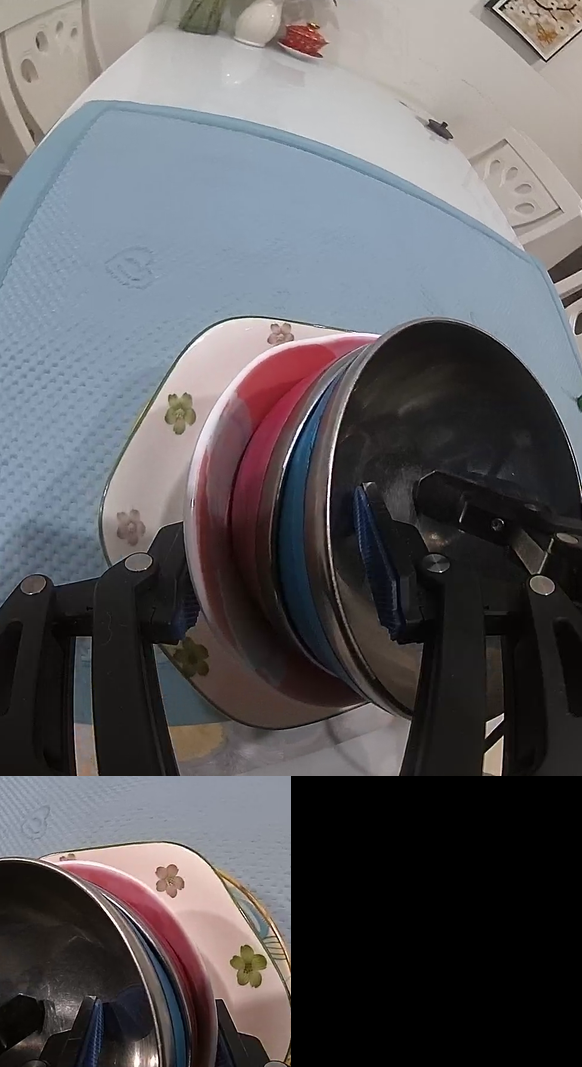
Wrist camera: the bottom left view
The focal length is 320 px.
Query: Compute the depth of the steel bowl @ column 19, row 951 in camera coordinates. (in m) Use a full sentence.
Result: From the lens, the steel bowl @ column 19, row 951 is about 0.135 m away.
Query: Which is further off, the spot at pixel column 39, row 779 or the gold-rimmed plate @ column 274, row 944? Use a full sentence.
Result: Of the spot at pixel column 39, row 779 and the gold-rimmed plate @ column 274, row 944, the one farther from the camera is the spot at pixel column 39, row 779.
Query: The spot at pixel column 257, row 1056 closer than 0.06 m to the lens?
Result: no
Query: what is distance between the gold-rimmed plate @ column 274, row 944 and the white flowered plate @ column 249, row 931
(in m) Use a full sentence.
Result: The gold-rimmed plate @ column 274, row 944 and the white flowered plate @ column 249, row 931 sit about 0.013 m from each other.
Query: Estimate depth: the white flowered plate @ column 249, row 931. (in m) Use a full sentence.
Result: Looking through the camera, the white flowered plate @ column 249, row 931 is about 0.142 m away.
Query: What is the true 3D distance from the steel bowl @ column 19, row 951 to the spot at pixel column 177, row 851 (m)? Use a full sentence.
Result: In the real scene, the steel bowl @ column 19, row 951 and the spot at pixel column 177, row 851 are separated by 0.091 m, point to point.
Query: Which is closer: the spot at pixel column 116, row 838, the spot at pixel column 246, row 1021? Use a full sentence.
Result: Of the spot at pixel column 116, row 838 and the spot at pixel column 246, row 1021, the camera is closer to the spot at pixel column 246, row 1021.
